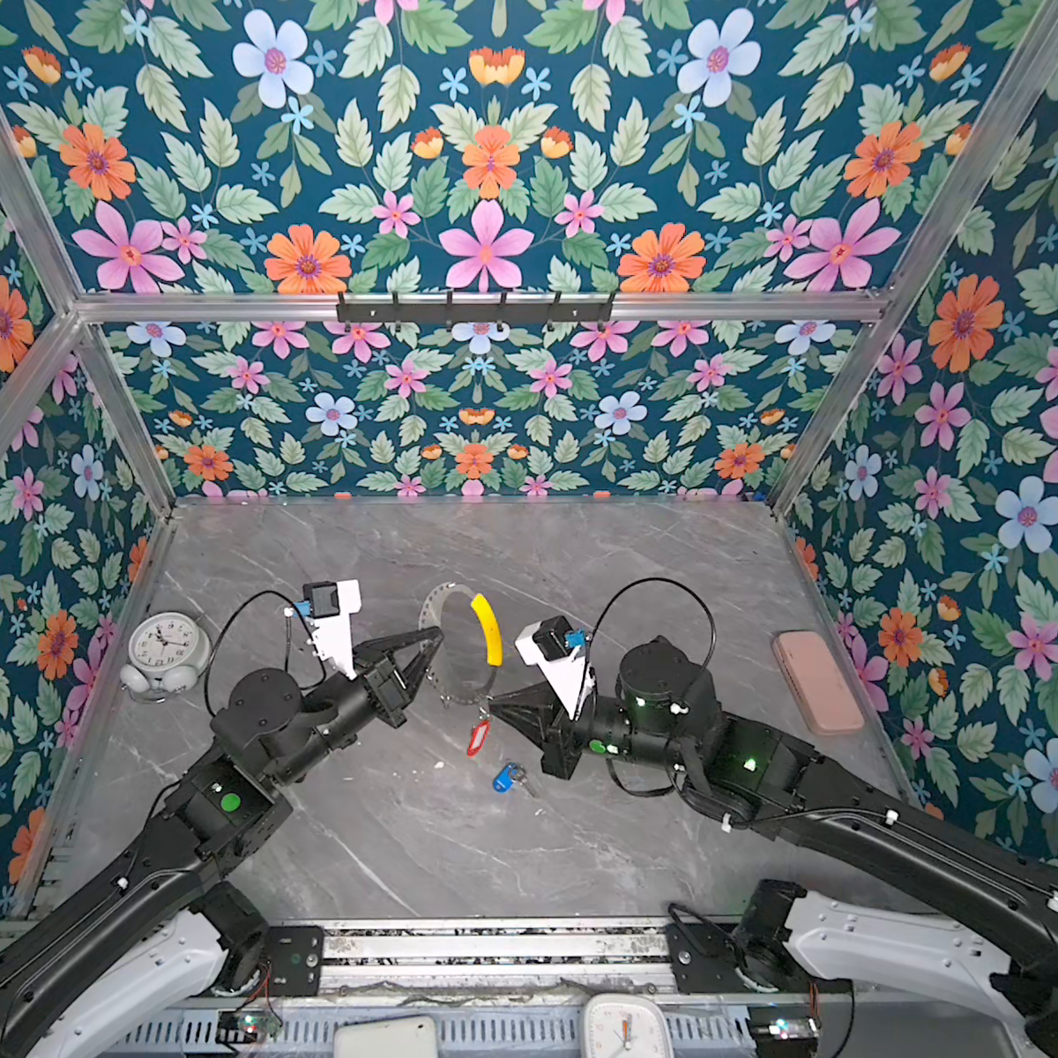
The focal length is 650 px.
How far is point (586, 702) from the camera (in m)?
0.615
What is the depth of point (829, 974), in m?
0.616
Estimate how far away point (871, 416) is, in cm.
102.3
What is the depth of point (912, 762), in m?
0.937
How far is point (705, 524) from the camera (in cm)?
120.3
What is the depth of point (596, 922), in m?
0.786
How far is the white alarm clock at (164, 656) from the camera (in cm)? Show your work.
Endpoints: (151, 699), (177, 613)
Actual size ≈ 13.4 cm
Size in pixels = √((177 − 151)² + (699 − 613)²) = 90 px
Depth = focal length × actual size ÷ size in pixels = 650 × 13.4 ÷ 90 = 96.8 cm
